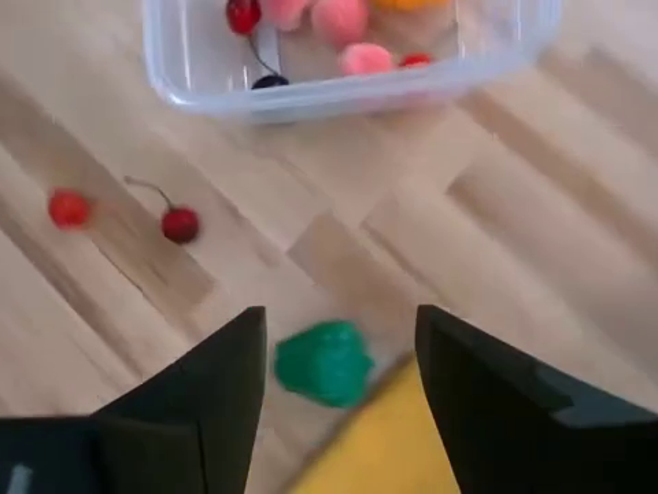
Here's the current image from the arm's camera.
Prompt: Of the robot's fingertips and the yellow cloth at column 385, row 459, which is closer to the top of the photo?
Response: The robot's fingertips.

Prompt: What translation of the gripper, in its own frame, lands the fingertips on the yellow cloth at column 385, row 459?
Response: Right by 36 mm / down by 146 mm / forward by 100 mm.

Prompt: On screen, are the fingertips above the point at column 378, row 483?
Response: Yes.

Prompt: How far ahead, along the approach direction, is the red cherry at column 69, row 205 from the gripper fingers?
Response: 183 mm.

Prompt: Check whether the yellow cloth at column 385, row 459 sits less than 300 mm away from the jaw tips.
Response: Yes.

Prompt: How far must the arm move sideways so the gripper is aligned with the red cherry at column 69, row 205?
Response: Left by 164 mm.

